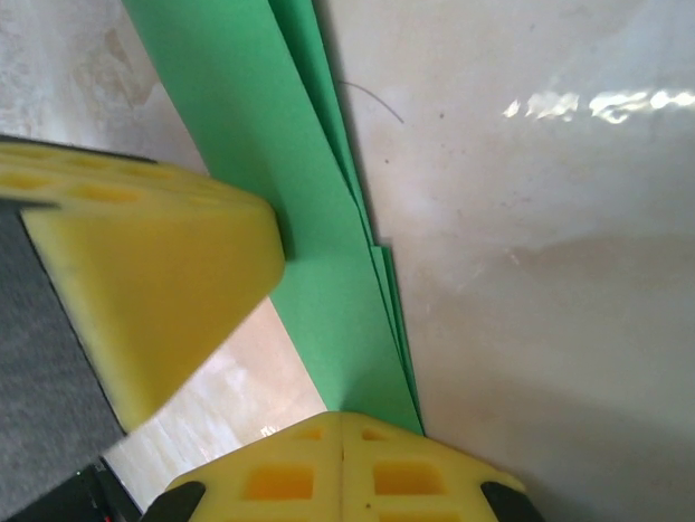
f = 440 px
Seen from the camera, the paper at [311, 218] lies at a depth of 7.7 cm.
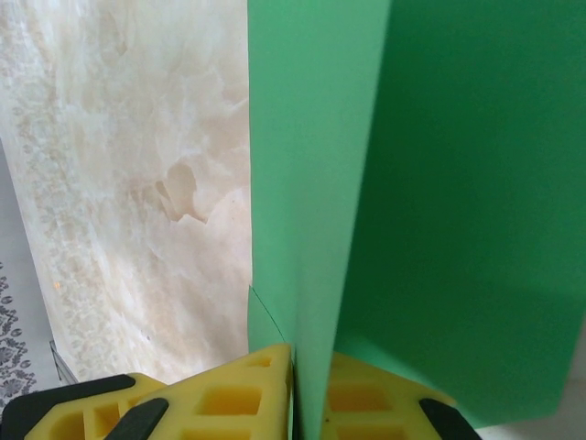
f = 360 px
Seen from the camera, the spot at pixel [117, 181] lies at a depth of 21.7 cm.
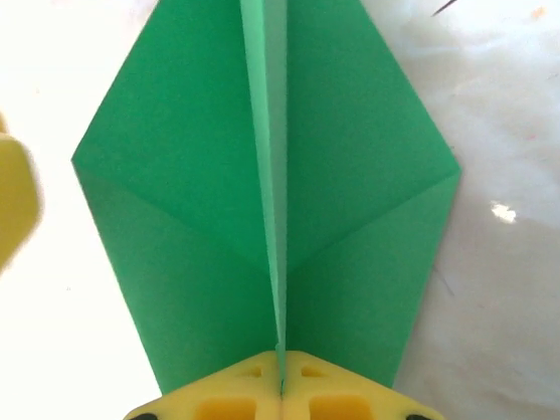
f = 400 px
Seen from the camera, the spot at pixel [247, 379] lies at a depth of 7.5 cm.
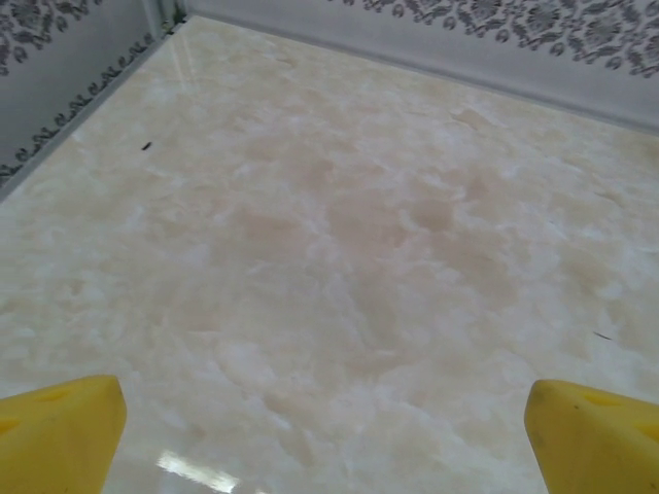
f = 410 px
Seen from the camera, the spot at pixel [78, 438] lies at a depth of 7.8 cm.
